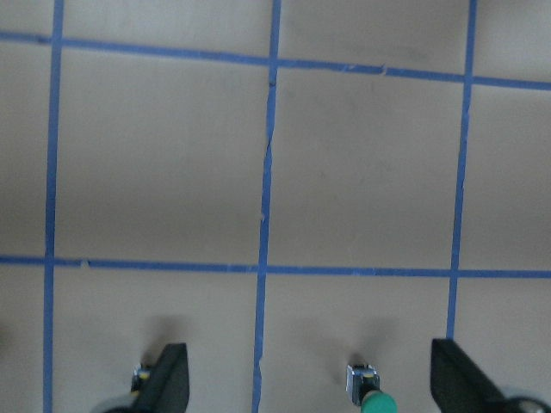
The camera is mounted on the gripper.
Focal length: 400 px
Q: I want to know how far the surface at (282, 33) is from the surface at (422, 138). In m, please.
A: approx. 0.208m
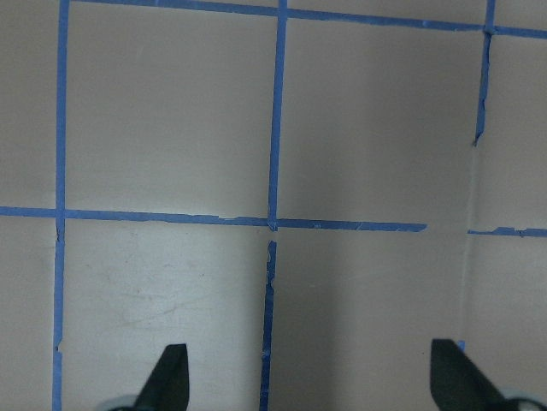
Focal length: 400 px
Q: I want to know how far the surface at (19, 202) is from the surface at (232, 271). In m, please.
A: approx. 0.252m
